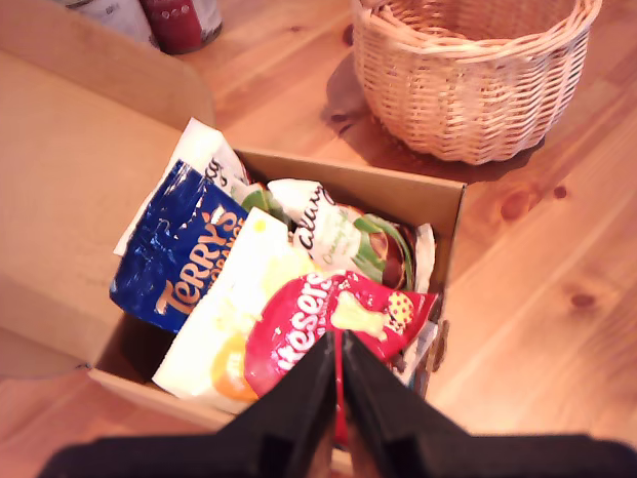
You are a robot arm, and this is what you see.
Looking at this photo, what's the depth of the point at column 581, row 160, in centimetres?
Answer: Its depth is about 41.2 centimetres.
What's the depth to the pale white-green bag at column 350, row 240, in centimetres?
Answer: 31.7 centimetres from the camera.
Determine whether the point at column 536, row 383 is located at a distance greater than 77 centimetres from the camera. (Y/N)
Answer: N
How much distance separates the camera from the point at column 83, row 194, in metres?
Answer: 0.328 metres.
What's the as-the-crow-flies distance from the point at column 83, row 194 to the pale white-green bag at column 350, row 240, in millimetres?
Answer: Somewhere around 189 millimetres.
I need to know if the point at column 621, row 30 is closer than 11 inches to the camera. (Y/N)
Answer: N
